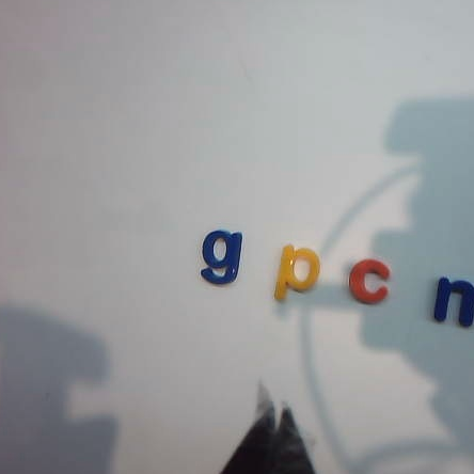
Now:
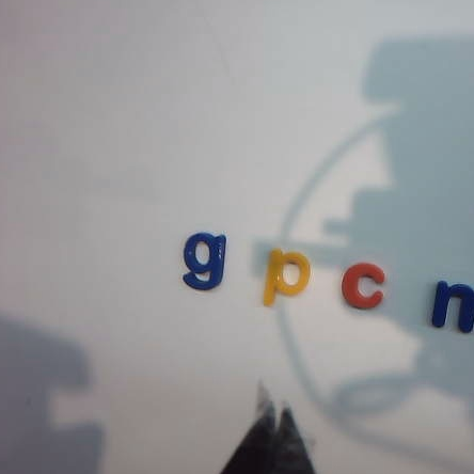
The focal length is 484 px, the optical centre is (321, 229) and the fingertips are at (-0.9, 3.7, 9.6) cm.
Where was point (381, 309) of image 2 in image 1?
[386, 303]
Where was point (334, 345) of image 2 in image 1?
[340, 338]
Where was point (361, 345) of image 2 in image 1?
[366, 338]
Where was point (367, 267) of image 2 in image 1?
[373, 263]
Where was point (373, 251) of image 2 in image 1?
[381, 251]
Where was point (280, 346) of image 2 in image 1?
[289, 339]
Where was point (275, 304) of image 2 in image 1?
[286, 299]
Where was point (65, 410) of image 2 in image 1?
[82, 401]
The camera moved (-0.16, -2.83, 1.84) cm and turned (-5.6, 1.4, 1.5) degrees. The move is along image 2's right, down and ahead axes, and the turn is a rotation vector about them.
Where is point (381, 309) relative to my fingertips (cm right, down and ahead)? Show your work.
Same point in image 1: (386, 303)
Lens distortion: small
Corrected for the turn = (386, 303) rotated by (5.6, -1.4, -1.5) degrees = (375, 253)
Shift in y = 253 - 309 = -56 px
Pixels from centre = 253 - 229 = 24 px
Depth = (focal length × move down - pixels from centre × move ahead) / shift = (484 × (-2.83) - 24 × 1.84) / (-56) = (-1369.72 - 44.16) / (-56) = -1413.88 / (-56) = 25.2 cm
Right of the camera = (x - centre x) × depth / focal length = (381 - 321) × 25.2 / 484 = 3.1 cm
Down from the camera = (y - centre y) × depth / focal length = (309 - 229) × 25.2 / 484 = 4.2 cm
From the fingertips = (right, down, depth) - fingertips = (3.1, 4.2, 25.2) - (-0.9, 3.7, 9.6) = (4.0, 0.5, 15.6) cm
Between the fingers? no
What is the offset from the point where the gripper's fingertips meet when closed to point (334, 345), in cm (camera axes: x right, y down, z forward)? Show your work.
Same point in image 1: (340, 338)
Lens distortion: small
Corrected for the turn = (340, 338) rotated by (5.6, -1.4, -1.5) degrees = (330, 289)
Shift in y = 289 - 345 = -56 px
Pixels from centre = 289 - 229 = 60 px
Depth = (focal length × move down - pixels from centre × move ahead) / shift = (484 × (-2.83) - 60 × 1.84) / (-56) = (-1369.72 - 110.4) / (-56) = -1480.12 / (-56) = 26.4 cm
Right of the camera = (x - centre x) × depth / focal length = (334 - 321) × 26.4 / 484 = 0.7 cm
Down from the camera = (y - centre y) × depth / focal length = (345 - 229) × 26.4 / 484 = 6.3 cm
From the fingertips = (right, down, depth) - fingertips = (0.7, 6.3, 26.4) - (-0.9, 3.7, 9.6) = (1.6, 2.6, 16.8) cm
Between the fingers? no
